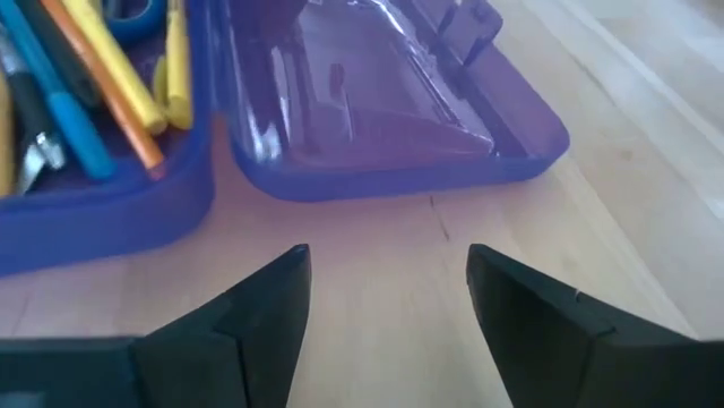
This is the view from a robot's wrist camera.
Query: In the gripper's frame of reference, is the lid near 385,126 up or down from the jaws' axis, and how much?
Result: In the end effector's frame, the vertical correction needed to align with the lid near 385,126 is 0.029 meters up.
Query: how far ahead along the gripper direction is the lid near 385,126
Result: Along where the gripper points, the separation between its tips and the lid near 385,126 is 0.077 meters.
